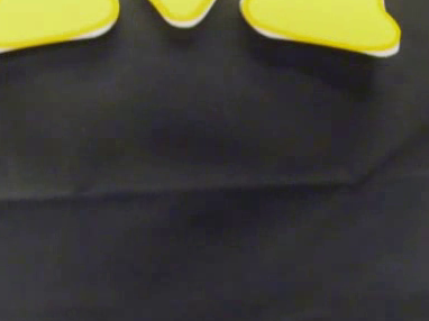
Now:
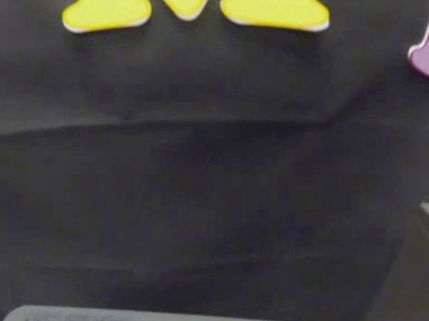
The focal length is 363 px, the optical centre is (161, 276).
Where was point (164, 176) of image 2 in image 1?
[137, 258]
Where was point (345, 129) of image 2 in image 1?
[380, 189]
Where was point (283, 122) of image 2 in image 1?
[306, 184]
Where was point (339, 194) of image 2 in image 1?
[357, 263]
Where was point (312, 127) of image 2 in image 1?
[342, 188]
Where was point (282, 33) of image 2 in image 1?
[332, 57]
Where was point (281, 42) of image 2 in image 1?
[325, 71]
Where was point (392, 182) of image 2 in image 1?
[418, 244]
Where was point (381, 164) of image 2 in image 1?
[411, 226]
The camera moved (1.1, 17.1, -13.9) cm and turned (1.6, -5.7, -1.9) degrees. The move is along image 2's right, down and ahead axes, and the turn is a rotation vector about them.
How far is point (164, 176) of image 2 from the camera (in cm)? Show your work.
Match in image 1: (137, 258)
Lens distortion: too large to triangulate
Estimated depth ≈ 56.1 cm
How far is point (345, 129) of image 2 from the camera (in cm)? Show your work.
Match in image 1: (380, 189)
Lens distortion: too large to triangulate
Estimated depth ≈ 48.8 cm
